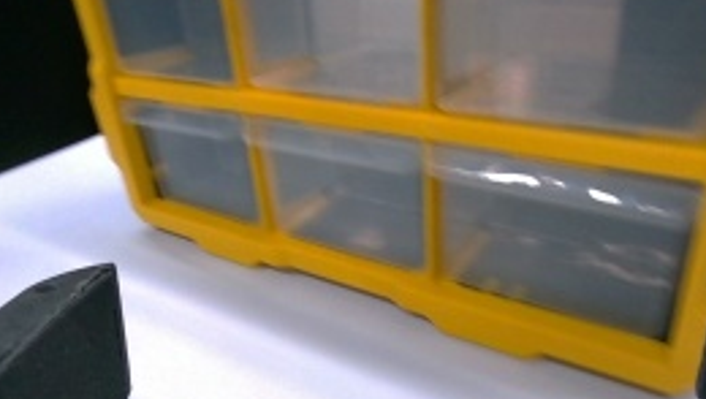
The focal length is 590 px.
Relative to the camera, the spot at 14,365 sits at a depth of 6.6 cm.
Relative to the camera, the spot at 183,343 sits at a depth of 33.1 cm.
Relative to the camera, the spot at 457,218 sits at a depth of 29.8 cm.
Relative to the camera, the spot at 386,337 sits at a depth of 31.8 cm.
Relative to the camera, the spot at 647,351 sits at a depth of 25.6 cm.
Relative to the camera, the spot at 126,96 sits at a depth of 40.6 cm.
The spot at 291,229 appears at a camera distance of 37.8 cm.
